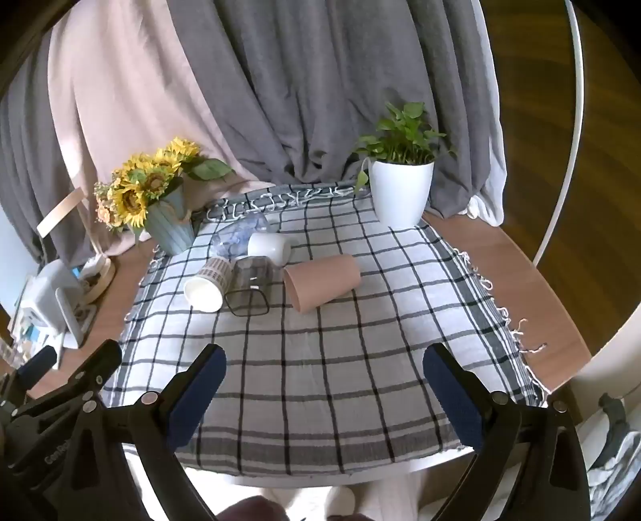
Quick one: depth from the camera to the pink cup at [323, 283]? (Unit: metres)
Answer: approx. 0.355 m
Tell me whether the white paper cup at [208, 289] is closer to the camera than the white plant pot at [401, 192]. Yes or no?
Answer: yes
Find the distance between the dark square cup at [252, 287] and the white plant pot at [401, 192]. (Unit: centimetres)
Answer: approx. 32.9 cm
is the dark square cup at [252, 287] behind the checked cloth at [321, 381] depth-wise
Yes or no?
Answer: yes
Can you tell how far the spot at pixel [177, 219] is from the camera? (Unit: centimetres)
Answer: approx. 49.7 cm
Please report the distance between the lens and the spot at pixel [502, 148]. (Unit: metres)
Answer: approx. 0.391 m
